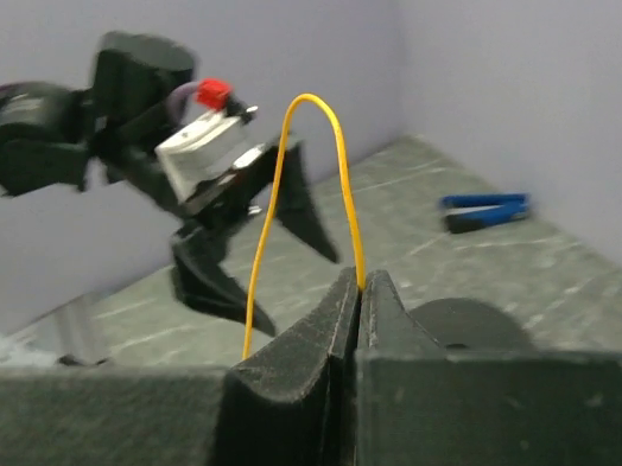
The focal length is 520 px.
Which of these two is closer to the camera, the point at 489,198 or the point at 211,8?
the point at 211,8

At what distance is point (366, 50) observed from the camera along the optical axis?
3.179ft

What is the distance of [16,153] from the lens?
406 millimetres

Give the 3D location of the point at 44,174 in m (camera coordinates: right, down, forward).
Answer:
(-0.199, -0.044, 0.419)

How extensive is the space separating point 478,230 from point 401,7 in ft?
1.463

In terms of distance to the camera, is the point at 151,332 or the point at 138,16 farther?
the point at 151,332

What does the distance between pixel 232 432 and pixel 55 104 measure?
1.458 feet

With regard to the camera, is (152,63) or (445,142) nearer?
(152,63)

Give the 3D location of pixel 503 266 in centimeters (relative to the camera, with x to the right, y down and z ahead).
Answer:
(30.8, 5.4, 79.0)

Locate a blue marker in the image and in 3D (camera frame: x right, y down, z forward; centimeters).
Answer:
[481, 210], at (29.2, -3.8, 85.4)

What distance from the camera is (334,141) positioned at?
104.2 cm

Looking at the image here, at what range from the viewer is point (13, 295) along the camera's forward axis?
90.1 centimetres

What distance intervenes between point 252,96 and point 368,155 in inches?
12.36

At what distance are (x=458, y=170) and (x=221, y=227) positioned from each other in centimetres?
67.5

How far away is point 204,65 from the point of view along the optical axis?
0.841m

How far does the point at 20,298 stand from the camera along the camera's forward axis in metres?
0.911

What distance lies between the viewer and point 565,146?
0.738 meters

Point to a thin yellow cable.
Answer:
(281, 151)

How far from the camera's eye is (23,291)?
90.7 cm
